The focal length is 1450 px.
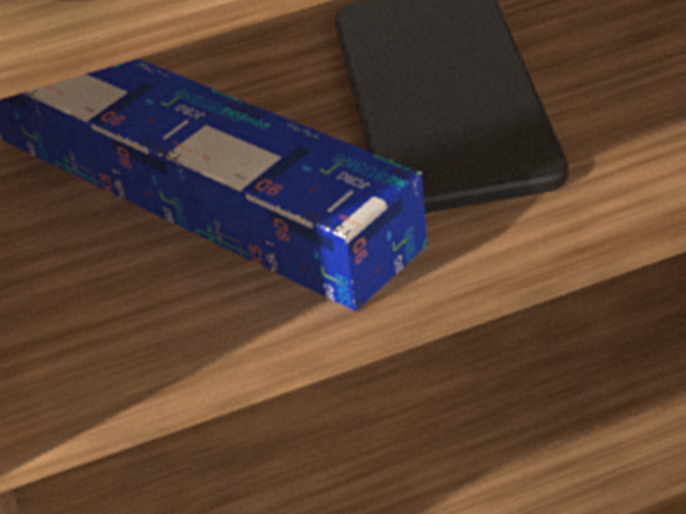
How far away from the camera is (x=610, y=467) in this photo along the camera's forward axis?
25.88 inches

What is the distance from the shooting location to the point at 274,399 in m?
0.712

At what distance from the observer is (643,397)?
27.07 inches

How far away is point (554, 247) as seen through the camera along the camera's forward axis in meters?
0.549

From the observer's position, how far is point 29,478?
0.493m

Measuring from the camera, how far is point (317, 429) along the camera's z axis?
2.275 ft

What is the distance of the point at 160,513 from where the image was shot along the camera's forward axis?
0.665 meters

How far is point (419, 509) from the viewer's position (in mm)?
651
